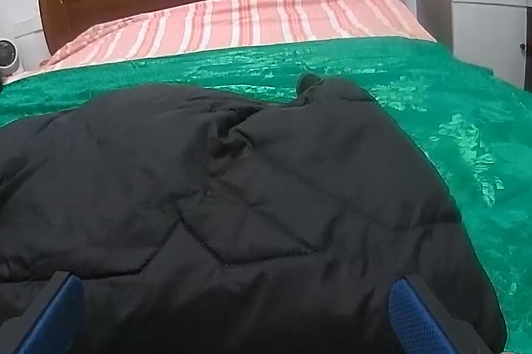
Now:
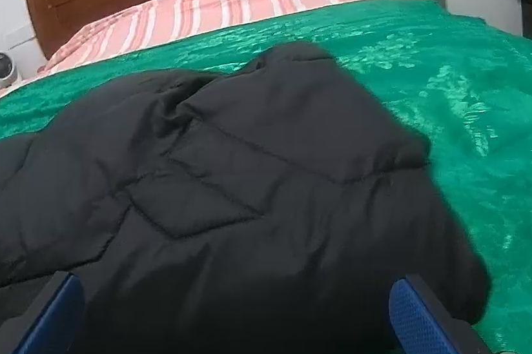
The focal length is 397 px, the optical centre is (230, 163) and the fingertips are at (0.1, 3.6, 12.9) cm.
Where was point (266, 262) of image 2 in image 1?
[320, 298]
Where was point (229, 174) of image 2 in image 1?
[283, 205]
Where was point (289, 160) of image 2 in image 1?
[342, 200]
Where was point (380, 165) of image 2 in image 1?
[426, 216]
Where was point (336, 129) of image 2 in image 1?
[379, 171]
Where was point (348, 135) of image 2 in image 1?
[396, 182]
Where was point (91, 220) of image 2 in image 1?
[133, 229]
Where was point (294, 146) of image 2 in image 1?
[346, 187]
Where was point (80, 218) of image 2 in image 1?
[121, 226]
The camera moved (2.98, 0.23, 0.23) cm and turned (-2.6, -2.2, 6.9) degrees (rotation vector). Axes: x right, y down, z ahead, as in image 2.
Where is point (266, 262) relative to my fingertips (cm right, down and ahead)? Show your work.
Same point in image 1: (320, 298)
Lens distortion: small
Without the rotation = (320, 298) rotated by (2.6, 2.2, -6.9) degrees = (349, 267)
Disparity in x = 349 - 266 = 83 px
Pixels from centre = 349 - 230 = 119 px
Depth = (focal length * move right - pixels from centre * move ahead) / disparity = (397 * 2.98 - 119 * 0.23) / 83 = (1183.06 - 27.37) / 83 = 1155.69 / 83 = 13.9 cm
Right of the camera = (x - centre x) * depth / focal length = (266 - 230) * 13.9 / 397 = 1.3 cm
Down from the camera = (y - centre y) * depth / focal length = (262 - 163) * 13.9 / 397 = 3.5 cm
From the fingertips = (right, down, depth) - fingertips = (1.3, 3.5, 13.9) - (0.1, 3.6, 12.9) = (1.2, -0.1, 1.0) cm
Between the fingers? maybe
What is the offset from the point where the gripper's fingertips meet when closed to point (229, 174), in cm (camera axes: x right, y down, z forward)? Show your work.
Same point in image 1: (283, 205)
Lens distortion: small
Without the rotation = (283, 205) rotated by (2.6, 2.2, -6.9) degrees = (302, 180)
Disparity in x = 302 - 229 = 73 px
Pixels from centre = 302 - 230 = 72 px
Depth = (focal length * move right - pixels from centre * move ahead) / disparity = (397 * 2.98 - 72 * 0.23) / 73 = (1183.06 - 16.56) / 73 = 1166.5 / 73 = 16.0 cm
Right of the camera = (x - centre x) * depth / focal length = (229 - 230) * 16.0 / 397 = 0.0 cm
Down from the camera = (y - centre y) * depth / focal length = (174 - 163) * 16.0 / 397 = 0.4 cm
From the fingertips = (right, down, depth) - fingertips = (0.0, 0.4, 16.0) - (0.1, 3.6, 12.9) = (-0.1, -3.2, 3.1) cm
Between the fingers? no
